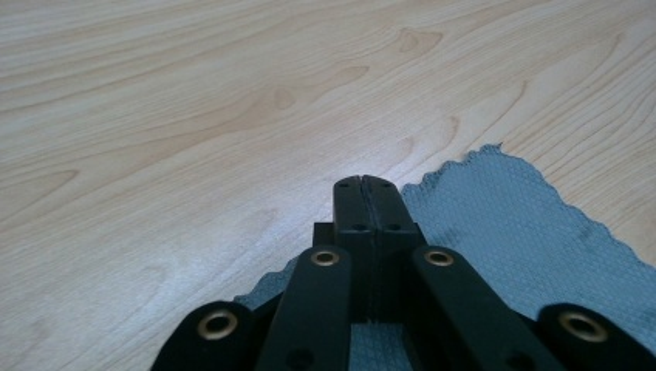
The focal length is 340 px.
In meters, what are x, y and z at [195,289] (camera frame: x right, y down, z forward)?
(-0.052, 0.041, 0.132)

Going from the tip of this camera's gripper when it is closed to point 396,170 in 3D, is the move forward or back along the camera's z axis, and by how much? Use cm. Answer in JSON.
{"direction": "forward", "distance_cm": 5.7}

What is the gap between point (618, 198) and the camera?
0.176 metres

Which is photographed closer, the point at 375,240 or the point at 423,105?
the point at 375,240

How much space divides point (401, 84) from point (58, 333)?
0.656ft

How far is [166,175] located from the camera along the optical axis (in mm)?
156

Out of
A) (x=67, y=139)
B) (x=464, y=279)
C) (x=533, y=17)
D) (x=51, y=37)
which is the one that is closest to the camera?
(x=464, y=279)

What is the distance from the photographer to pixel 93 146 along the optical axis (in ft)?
0.526

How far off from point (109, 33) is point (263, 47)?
0.092 meters

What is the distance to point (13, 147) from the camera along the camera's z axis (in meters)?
0.155

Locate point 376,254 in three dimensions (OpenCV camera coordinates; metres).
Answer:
(0.012, 0.017, 0.083)

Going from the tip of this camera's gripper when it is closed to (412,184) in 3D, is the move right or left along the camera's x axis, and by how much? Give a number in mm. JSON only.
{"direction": "right", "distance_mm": 32}

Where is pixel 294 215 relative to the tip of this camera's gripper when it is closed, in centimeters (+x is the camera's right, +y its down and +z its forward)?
(-2.5, 0.6, 3.9)

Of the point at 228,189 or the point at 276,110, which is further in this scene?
the point at 276,110

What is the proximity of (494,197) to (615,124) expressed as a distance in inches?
4.28

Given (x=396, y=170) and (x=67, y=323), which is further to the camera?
(x=396, y=170)

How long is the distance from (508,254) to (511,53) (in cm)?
15.6

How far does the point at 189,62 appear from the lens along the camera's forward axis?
0.194m

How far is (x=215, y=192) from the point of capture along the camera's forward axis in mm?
154

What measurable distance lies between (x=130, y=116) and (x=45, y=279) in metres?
0.083

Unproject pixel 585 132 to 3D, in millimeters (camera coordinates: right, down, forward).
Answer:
(153, -32, 198)

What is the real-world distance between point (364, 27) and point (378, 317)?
0.658 feet

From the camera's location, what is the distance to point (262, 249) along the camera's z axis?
5.63 inches

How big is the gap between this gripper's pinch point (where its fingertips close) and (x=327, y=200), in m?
0.046

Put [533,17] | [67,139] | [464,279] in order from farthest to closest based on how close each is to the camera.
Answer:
[533,17] → [67,139] → [464,279]

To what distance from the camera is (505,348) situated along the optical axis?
0.050 m

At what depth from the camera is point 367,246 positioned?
0.271 ft
